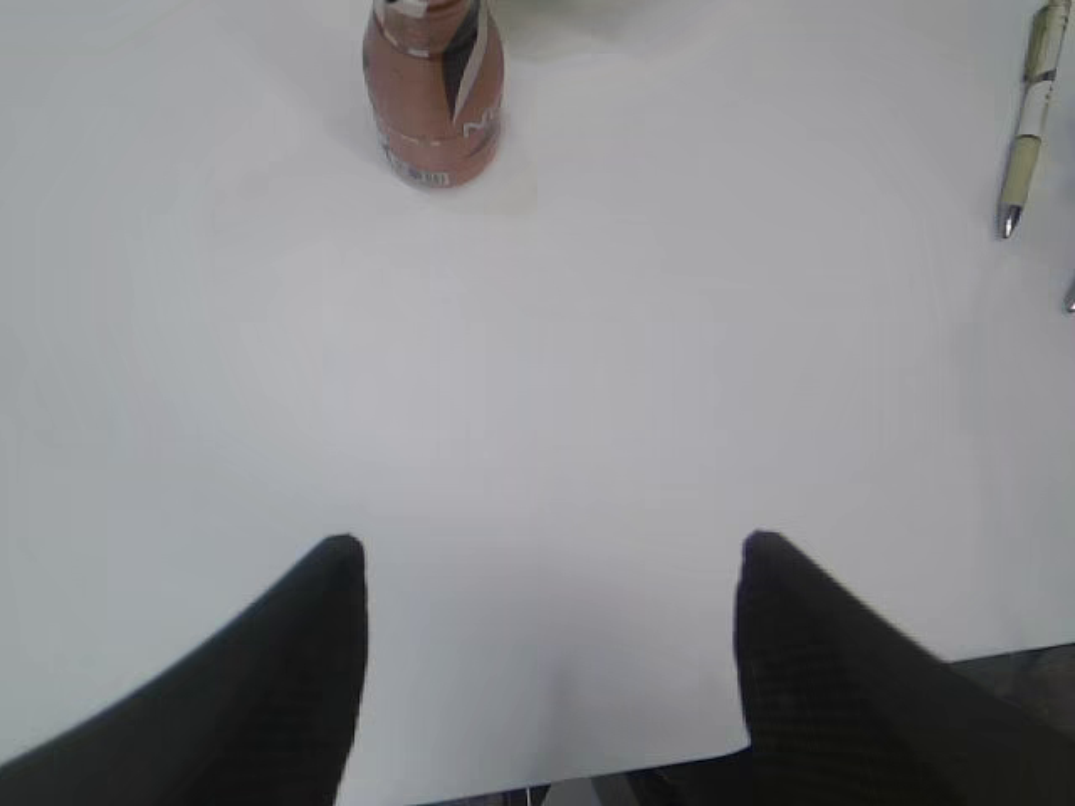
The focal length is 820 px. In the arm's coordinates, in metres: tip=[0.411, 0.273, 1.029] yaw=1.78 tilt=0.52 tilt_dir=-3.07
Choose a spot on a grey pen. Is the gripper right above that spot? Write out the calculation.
Grey pen: at (1032, 118)
Going straight down, the gripper lands at: (499, 529)
Offset right in the image ≈ 0.271 m
Offset up in the image ≈ 0.210 m
Image right, in the arm's axes = (cos(yaw), sin(yaw)) = (cos(1.78), sin(1.78)) = (-0.208, 0.978)
Image up, in the arm's axes = (-sin(yaw), cos(yaw)) = (-0.978, -0.208)
Move = offset right · image right + offset up · image up = 0.271 · (-0.208, 0.978) + 0.210 · (-0.978, -0.208) = (-0.262, 0.221) m
Goal = tip + move = (0.411, 0.273) + (-0.262, 0.221) = (0.149, 0.494) m
Length of the move = √((-0.262)² + 0.221²) = 0.343 m
Lined up (within 0.02 m)? 0.343 ≥ 0.02, so no
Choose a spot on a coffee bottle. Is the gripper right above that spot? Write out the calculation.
Coffee bottle: at (430, 51)
Going straight down, the gripper lands at: (499, 529)
Offset right in the image ≈ -0.030 m
Offset up in the image ≈ 0.172 m
Image right, in the arm's axes = (cos(yaw), sin(yaw)) = (cos(1.78), sin(1.78)) = (-0.208, 0.978)
Image up, in the arm's axes = (-sin(yaw), cos(yaw)) = (-0.978, -0.208)
Move = offset right · image right + offset up · image up = -0.030 · (-0.208, 0.978) + 0.172 · (-0.978, -0.208) = (-0.162, -0.065) m
Goal = tip + move = (0.411, 0.273) + (-0.162, -0.065) = (0.249, 0.208) m
Length of the move = √((-0.162)² + (-0.065)²) = 0.175 m
Lined up (within 0.02 m)? 0.175 ≥ 0.02, so no
